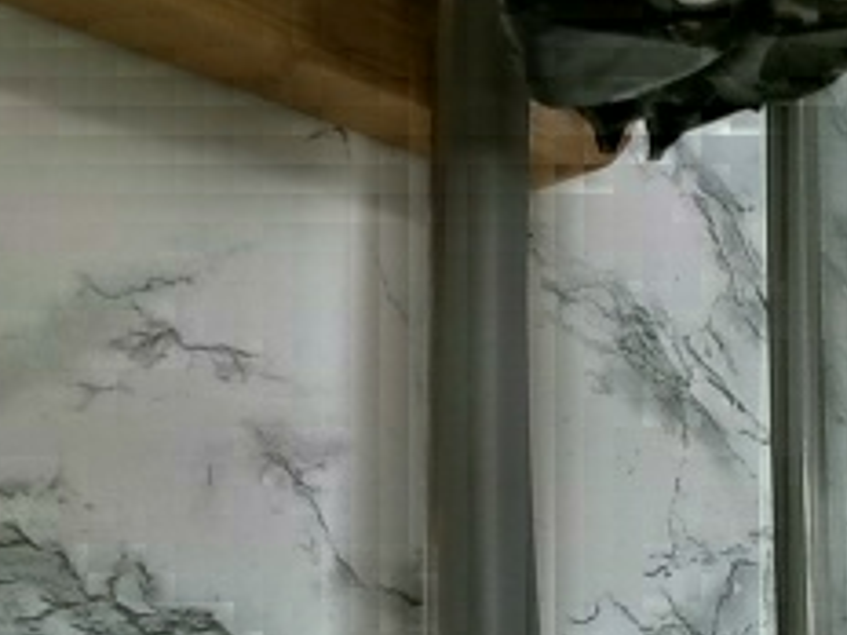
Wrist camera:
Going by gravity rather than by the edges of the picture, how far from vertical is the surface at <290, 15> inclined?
89 deg.
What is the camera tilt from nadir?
37 deg.
